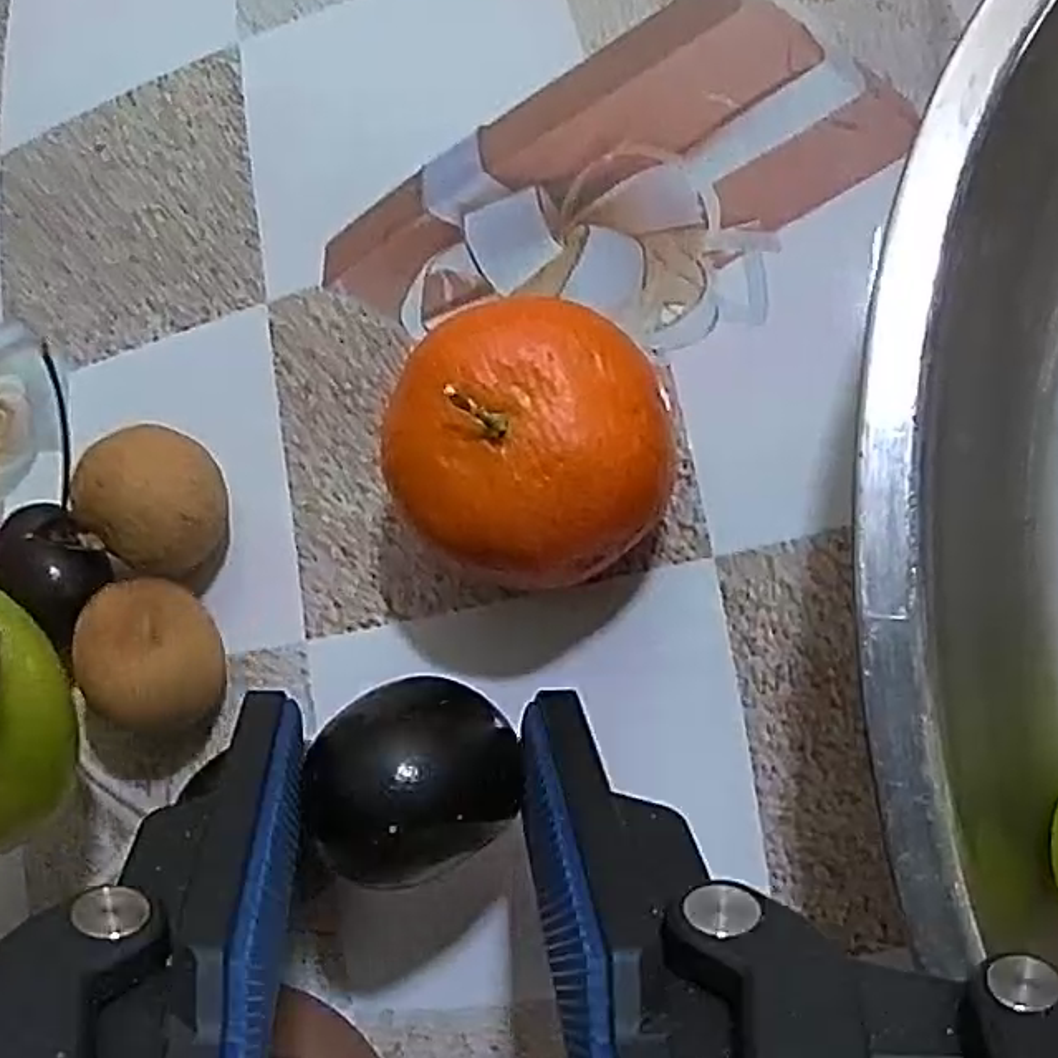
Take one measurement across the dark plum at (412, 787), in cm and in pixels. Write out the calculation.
Physical span ~ 2.3 cm
Edges: (363, 695), (453, 862)
Apparent span = sqrt((453 - 363)**2 + (862 - 695)**2) = 190 px
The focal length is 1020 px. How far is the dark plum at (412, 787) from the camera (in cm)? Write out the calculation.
Depth = focal length * physical span / apparent span = 1020 * 2.3 / 190 = 12.3 cm
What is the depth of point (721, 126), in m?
0.156
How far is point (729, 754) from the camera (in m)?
0.135
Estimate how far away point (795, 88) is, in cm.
15.2
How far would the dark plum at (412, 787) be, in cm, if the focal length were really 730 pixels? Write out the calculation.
Depth = focal length * physical span / apparent span = 730 * 2.3 / 190 = 8.8 cm
